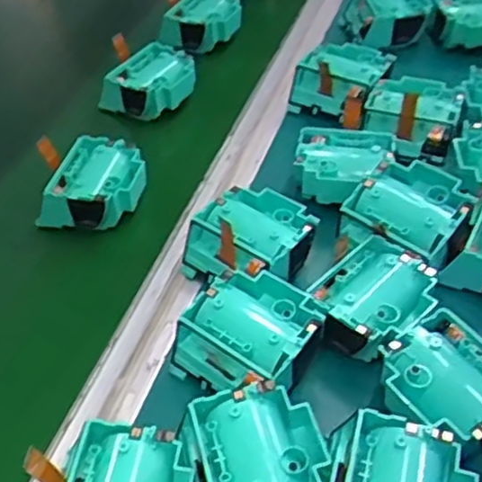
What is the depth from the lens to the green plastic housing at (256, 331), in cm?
43.2
